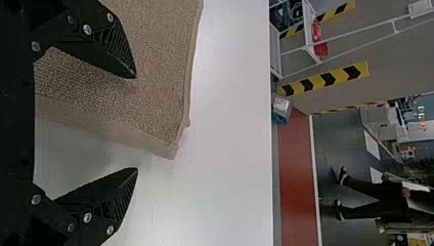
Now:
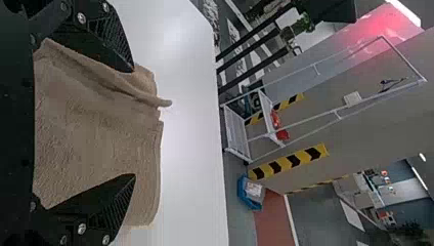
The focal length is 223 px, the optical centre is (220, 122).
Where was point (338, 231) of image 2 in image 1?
[355, 155]
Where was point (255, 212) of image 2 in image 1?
[279, 126]
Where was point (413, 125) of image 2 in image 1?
out of view
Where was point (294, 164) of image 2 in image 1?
[327, 83]
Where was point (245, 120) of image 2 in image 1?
[280, 33]
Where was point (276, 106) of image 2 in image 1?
[320, 17]
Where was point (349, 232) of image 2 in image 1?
[365, 157]
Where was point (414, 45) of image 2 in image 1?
out of view
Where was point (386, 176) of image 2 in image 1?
[421, 112]
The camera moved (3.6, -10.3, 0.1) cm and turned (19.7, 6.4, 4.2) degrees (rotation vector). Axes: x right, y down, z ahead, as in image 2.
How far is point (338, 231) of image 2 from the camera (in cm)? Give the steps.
In image 1: (355, 155)
Lens distortion: small
With the camera's turn undone = (355, 155) rotated by (-19.7, -6.4, -4.2) degrees = (340, 226)
Disparity in y = 226 − 231 = -5 px, too small to triangulate
Depth by eye ≈ 429.1 cm
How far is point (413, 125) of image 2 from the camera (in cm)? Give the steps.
In image 1: out of view, so can't triangulate
Depth by eye ≈ 169.0 cm
